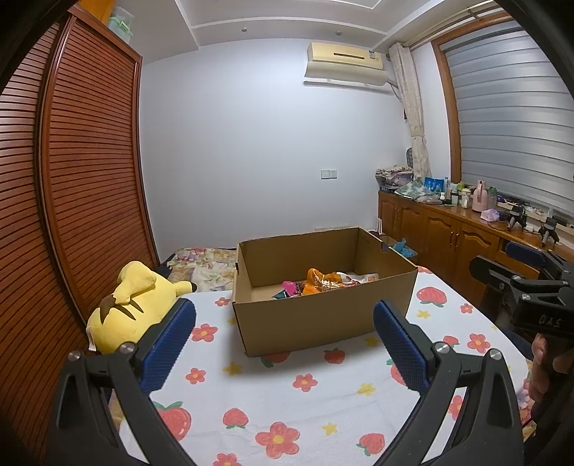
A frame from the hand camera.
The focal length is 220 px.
What's the depth to the point at 230,271?
Answer:
~1.26 m
Can you measure the yellow plush at pixel 126,315 to the point at 304,336?
Answer:
~0.51 m
